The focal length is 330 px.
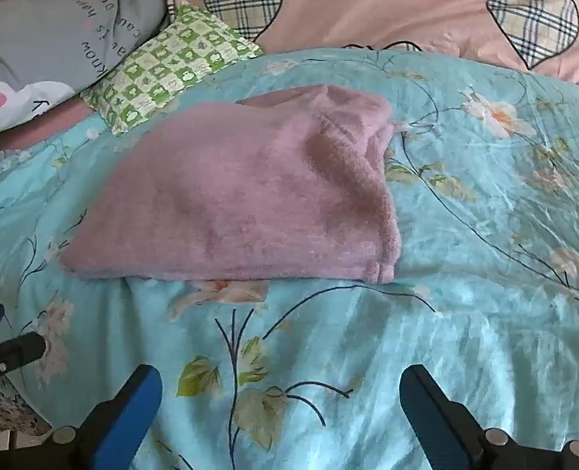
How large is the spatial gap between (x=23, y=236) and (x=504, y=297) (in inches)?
19.45

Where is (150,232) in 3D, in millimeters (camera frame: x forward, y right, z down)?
(203, -91, -4)

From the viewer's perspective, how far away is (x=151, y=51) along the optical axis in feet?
1.956

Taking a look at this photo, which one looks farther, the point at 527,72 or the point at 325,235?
the point at 527,72

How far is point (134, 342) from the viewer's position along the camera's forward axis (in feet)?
0.599

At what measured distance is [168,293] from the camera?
20.4 cm

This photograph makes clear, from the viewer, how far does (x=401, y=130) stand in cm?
35.3

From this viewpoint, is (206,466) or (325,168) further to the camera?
(325,168)

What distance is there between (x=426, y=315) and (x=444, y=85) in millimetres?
409

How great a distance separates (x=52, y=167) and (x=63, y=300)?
374mm

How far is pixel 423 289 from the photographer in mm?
178

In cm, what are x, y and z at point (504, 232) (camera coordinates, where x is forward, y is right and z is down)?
(21.7, 16.5, -0.8)

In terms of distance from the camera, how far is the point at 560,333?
13.3cm

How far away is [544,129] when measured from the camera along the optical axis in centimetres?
33.9

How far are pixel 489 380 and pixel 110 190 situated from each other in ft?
0.957

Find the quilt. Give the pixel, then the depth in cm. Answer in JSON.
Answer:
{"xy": [497, 299], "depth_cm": 16.2}

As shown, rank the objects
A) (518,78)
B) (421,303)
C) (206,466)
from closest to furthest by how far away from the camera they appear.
(206,466)
(421,303)
(518,78)

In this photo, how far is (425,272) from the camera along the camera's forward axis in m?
0.190
